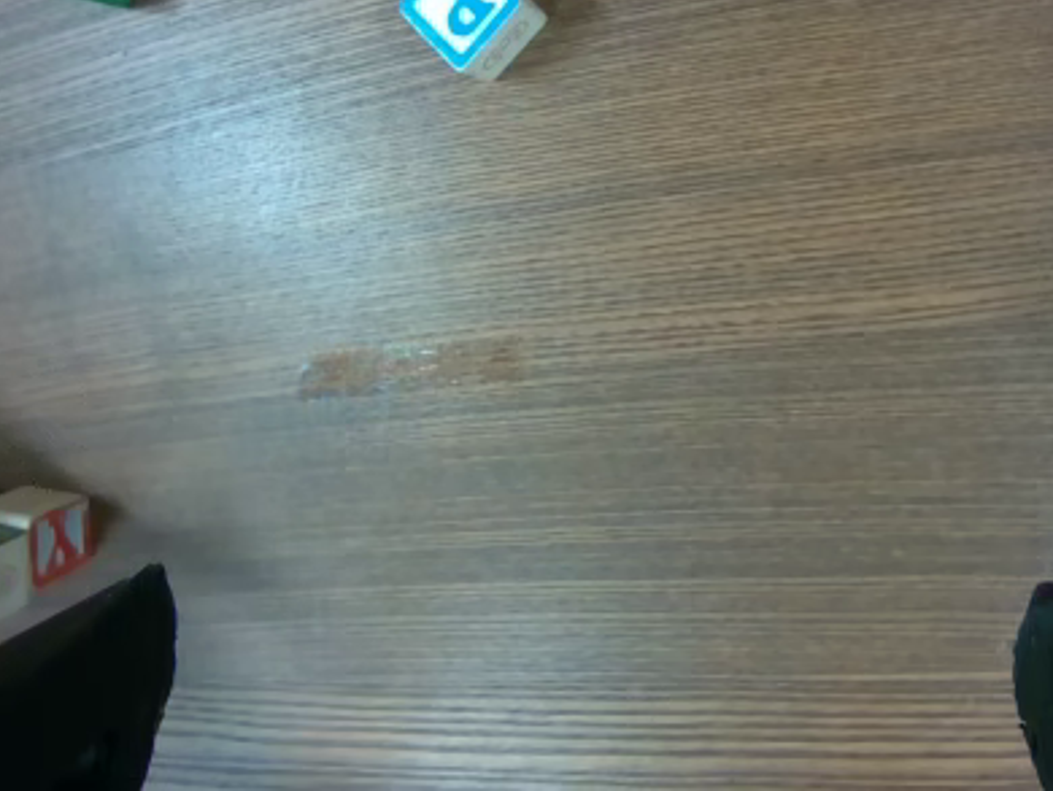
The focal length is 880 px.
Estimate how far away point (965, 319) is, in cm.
27.4
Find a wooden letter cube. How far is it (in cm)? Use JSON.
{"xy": [44, 511], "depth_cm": 34.0}
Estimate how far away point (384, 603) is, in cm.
33.6
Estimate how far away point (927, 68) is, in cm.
26.7
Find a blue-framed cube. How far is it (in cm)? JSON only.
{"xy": [471, 9], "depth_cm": 26.6}
